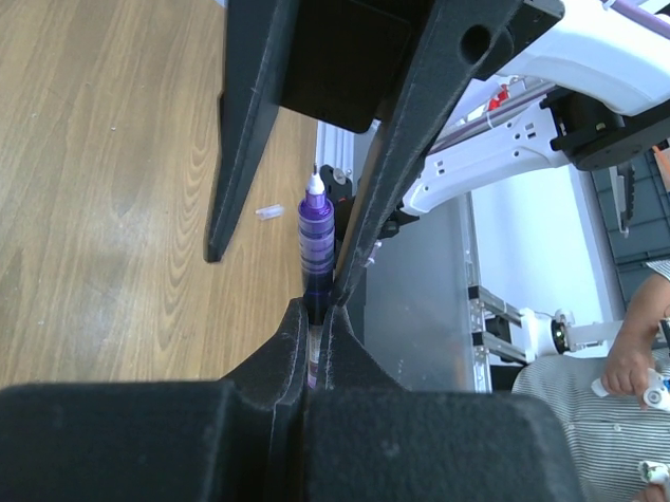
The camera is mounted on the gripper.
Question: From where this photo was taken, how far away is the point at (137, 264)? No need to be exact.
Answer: 0.41 m or so.

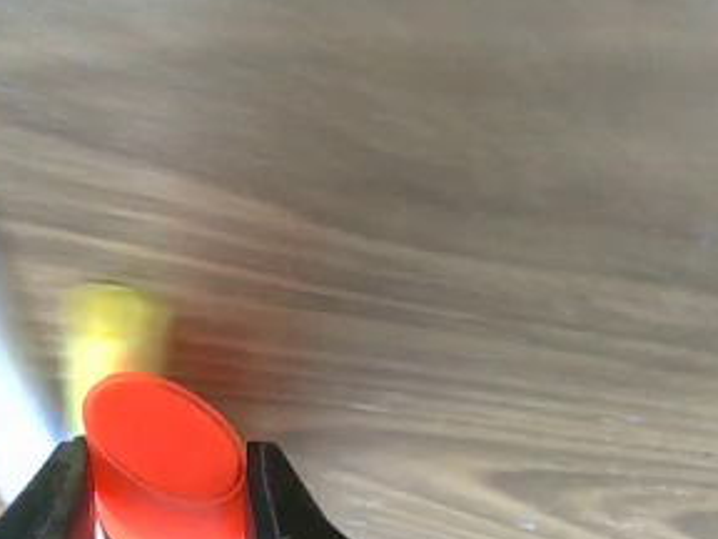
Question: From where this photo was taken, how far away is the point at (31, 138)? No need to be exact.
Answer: 0.12 m or so.

